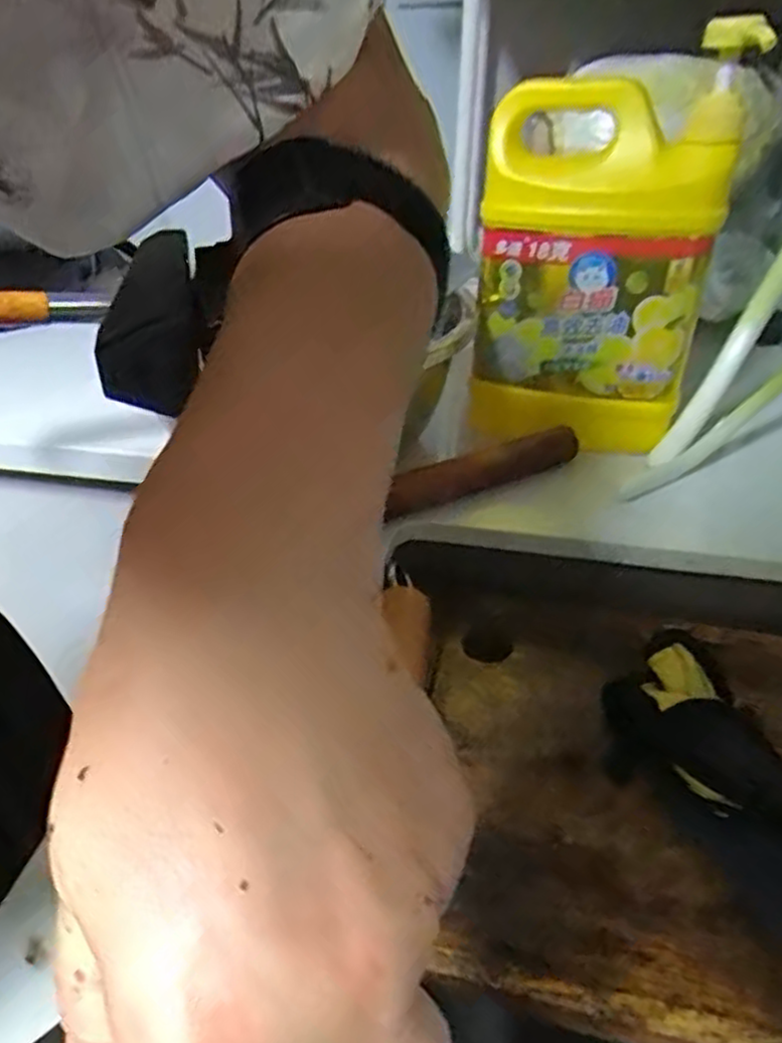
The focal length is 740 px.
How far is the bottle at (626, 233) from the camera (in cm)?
48.4
